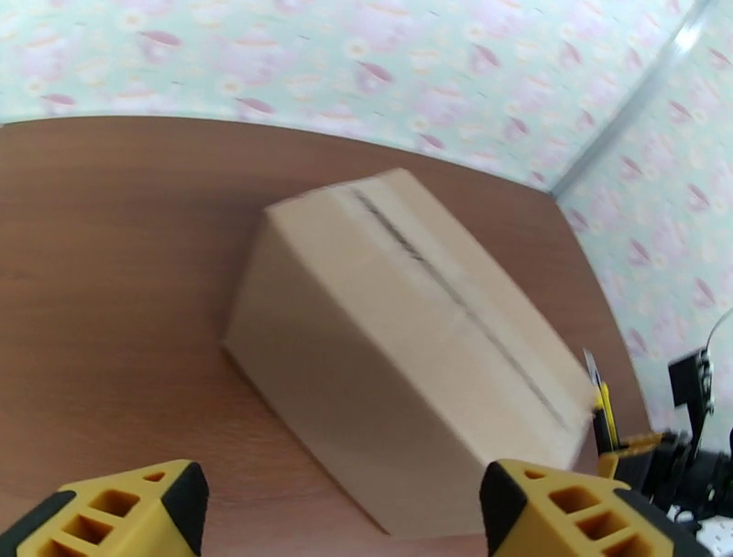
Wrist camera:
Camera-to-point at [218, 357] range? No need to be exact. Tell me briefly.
Close to 318 mm.
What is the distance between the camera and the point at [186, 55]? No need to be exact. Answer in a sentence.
Its depth is about 418 mm.
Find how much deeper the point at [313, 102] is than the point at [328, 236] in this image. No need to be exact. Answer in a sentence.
The point at [313, 102] is 332 mm farther back.
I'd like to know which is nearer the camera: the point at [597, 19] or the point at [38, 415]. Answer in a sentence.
The nearer one is the point at [38, 415].
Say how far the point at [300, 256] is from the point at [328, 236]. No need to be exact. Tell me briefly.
22 mm or so.
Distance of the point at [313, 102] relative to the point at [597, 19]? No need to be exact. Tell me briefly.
Close to 547 mm.
